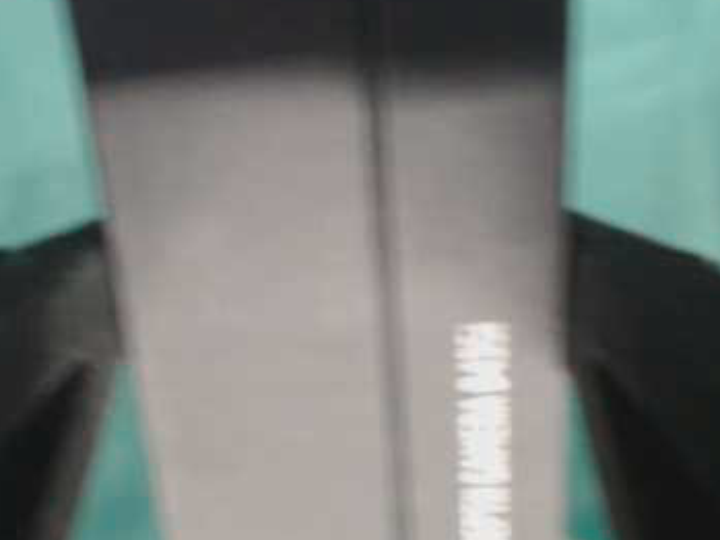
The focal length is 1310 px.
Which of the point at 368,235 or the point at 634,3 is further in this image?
the point at 634,3

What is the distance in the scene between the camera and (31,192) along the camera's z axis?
485 mm

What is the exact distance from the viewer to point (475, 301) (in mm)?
147

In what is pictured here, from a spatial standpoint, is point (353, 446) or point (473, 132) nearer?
point (473, 132)

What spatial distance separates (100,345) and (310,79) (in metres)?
0.041

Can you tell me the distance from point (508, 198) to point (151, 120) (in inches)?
1.50

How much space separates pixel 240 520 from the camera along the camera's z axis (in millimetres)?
164

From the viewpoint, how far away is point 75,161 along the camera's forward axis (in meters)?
0.481

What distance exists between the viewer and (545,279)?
146 mm

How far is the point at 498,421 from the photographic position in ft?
0.515

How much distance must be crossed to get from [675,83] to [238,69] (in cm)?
39.0

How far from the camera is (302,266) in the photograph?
0.469 feet

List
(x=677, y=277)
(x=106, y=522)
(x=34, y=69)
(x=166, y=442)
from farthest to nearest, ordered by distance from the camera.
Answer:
1. (x=106, y=522)
2. (x=34, y=69)
3. (x=166, y=442)
4. (x=677, y=277)

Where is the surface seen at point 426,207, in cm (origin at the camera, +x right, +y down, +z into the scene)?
(0.7, -0.7, 13.9)

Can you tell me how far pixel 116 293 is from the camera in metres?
0.149

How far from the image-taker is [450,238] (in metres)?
0.142

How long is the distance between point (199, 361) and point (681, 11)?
0.369 meters

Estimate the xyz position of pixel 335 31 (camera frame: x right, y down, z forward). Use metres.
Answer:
(-0.002, -0.023, 0.126)

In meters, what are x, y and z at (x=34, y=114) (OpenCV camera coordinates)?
(-0.118, -0.056, 0.469)

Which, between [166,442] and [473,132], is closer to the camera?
[473,132]

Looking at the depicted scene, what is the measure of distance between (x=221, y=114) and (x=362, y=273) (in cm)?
2.5

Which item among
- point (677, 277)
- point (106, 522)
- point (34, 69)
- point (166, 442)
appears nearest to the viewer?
point (677, 277)
